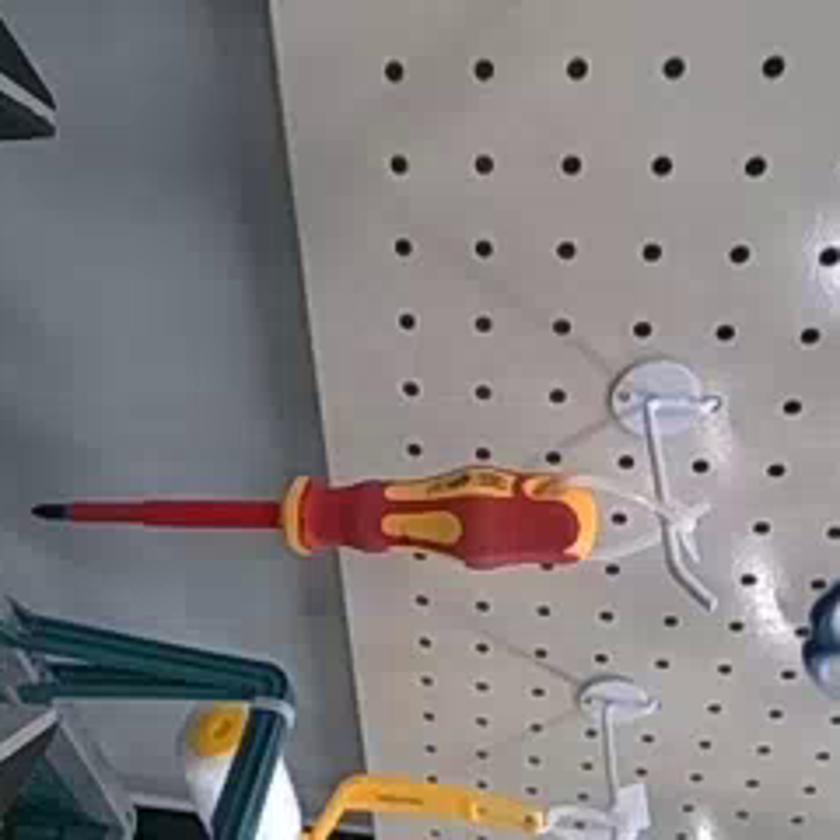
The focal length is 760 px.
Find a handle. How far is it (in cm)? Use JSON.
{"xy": [498, 516], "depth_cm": 22.7}
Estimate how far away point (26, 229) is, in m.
0.324
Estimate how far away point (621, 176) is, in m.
0.247
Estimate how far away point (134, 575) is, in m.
0.432
